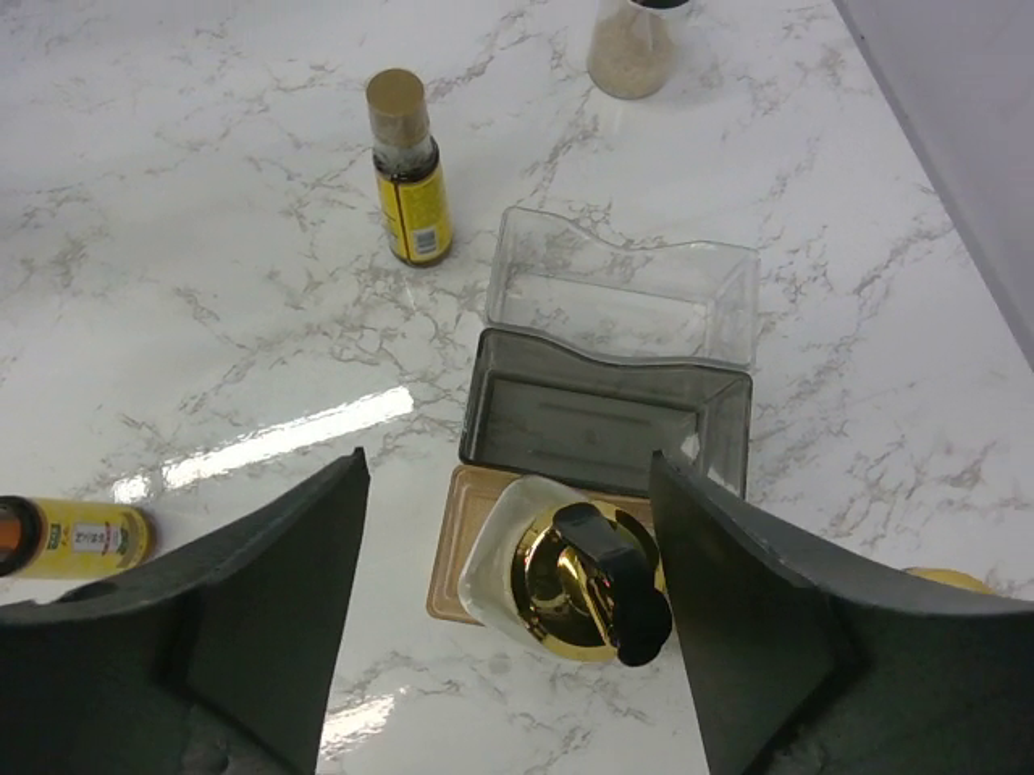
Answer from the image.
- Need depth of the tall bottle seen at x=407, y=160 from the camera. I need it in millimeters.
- 331 millimeters
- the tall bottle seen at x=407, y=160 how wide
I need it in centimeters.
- 3.5 centimeters
